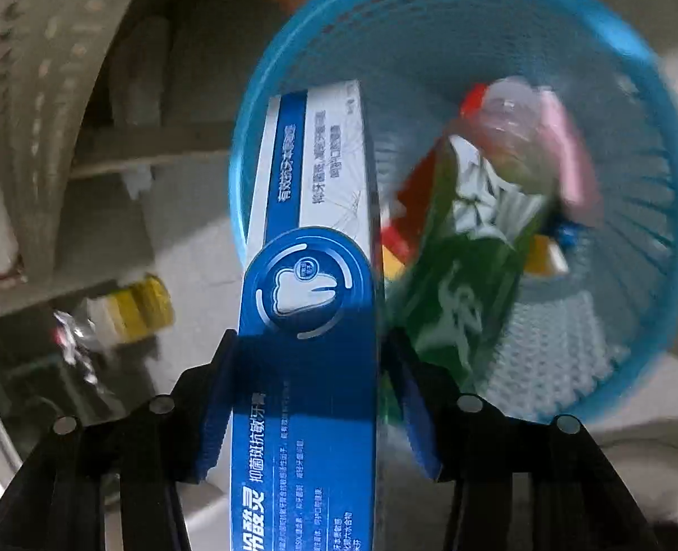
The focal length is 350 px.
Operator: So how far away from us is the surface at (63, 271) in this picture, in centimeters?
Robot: 67.4 cm
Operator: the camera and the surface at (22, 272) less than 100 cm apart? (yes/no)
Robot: yes
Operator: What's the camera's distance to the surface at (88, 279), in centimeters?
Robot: 72.7 cm
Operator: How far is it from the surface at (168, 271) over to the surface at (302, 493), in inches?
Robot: 32.0 in
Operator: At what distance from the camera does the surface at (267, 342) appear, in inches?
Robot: 4.2 in
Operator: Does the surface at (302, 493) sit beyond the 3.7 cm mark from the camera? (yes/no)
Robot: yes
